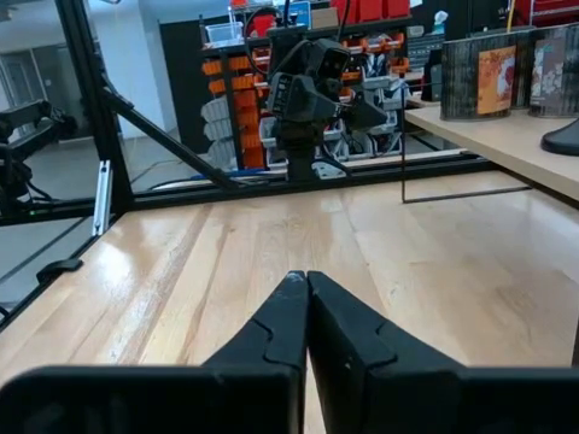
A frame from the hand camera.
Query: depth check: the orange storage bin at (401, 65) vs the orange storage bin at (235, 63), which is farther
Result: orange storage bin at (235, 63)
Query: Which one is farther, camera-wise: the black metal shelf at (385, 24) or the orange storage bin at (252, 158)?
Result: orange storage bin
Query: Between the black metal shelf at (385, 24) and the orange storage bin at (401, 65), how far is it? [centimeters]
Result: 24.4
